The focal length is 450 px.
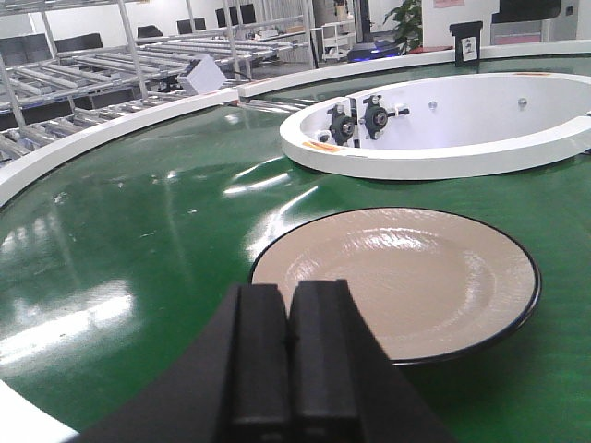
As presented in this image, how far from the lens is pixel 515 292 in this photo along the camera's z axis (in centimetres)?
32.2

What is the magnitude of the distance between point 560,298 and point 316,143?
0.453 m

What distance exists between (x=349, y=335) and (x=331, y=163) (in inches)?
23.79

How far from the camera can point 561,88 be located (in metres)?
0.931

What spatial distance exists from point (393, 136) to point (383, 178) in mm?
531

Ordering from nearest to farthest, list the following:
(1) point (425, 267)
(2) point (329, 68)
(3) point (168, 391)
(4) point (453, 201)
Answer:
(3) point (168, 391), (1) point (425, 267), (4) point (453, 201), (2) point (329, 68)

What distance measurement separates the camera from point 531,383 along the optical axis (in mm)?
292

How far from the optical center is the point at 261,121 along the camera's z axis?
1138 mm

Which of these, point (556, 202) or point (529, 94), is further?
point (529, 94)

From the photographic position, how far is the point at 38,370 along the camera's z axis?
371 mm

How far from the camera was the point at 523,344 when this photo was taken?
32.2 cm

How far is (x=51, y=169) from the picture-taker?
3.143 ft

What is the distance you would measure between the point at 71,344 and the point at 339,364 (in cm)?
38.0

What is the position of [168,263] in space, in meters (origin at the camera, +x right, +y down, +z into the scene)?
(-0.132, 0.069, 0.512)

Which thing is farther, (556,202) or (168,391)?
(556,202)

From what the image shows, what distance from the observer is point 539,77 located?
3.224ft

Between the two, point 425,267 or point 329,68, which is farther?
point 329,68

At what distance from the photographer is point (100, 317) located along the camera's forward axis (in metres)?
0.431

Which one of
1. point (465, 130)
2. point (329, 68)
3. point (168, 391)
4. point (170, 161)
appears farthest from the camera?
point (329, 68)

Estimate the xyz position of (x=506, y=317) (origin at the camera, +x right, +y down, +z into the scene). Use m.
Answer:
(0.144, 0.076, 0.301)

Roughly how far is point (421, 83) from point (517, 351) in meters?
0.906

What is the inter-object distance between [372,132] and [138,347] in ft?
2.777

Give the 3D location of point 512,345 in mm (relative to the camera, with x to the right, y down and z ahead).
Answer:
(158, 101, 323)
